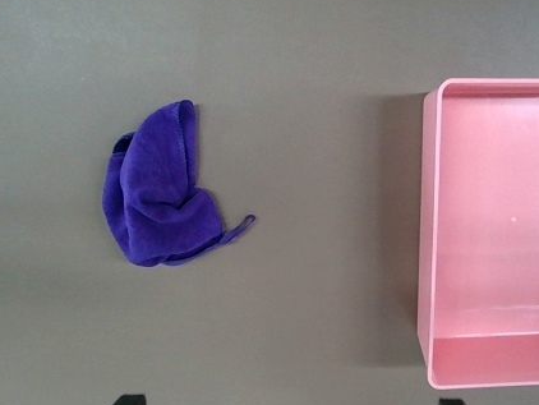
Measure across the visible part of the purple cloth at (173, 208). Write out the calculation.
Real size: about 15.3 cm
Edges: (132, 133), (199, 255)
Size in the image = sqrt((199 - 132)^2 + (255 - 133)^2) = 139 px
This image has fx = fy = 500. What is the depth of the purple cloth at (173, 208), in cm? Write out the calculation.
Depth = focal length * real size / size in the image = 500 * 15.3 / 139 = 55.0 cm
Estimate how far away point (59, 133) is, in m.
0.55
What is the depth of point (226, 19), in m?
0.52
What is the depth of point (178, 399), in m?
0.63
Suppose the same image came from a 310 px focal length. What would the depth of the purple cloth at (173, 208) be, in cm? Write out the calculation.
Depth = focal length * real size / size in the image = 310 * 15.3 / 139 = 34.1 cm
